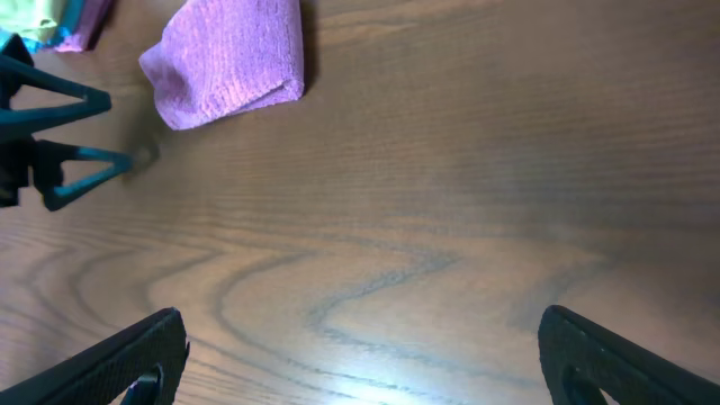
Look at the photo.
**Depth reading at the point at (430, 357)? Tell me briefly.**
Roughly 21.8 centimeters.

**From this vantage point, how far off is the point at (267, 368)? Tell me briefly.**
About 26.3 centimeters from the camera.

**How far is the point at (270, 56) from where the picture was taken? Tell me briefly.**
29.3 centimeters, roughly.

**The point at (284, 313) or the point at (631, 37), which one's closer? Tell me briefly.**
The point at (631, 37) is nearer.

**Going by depth from the camera, is the point at (467, 147) the nearer one relative to the point at (172, 150)?**
Yep.

**What's the 3D distance the point at (631, 37) to the point at (284, 313)? Tell me briefly.**
About 28.5 centimeters, straight-line.

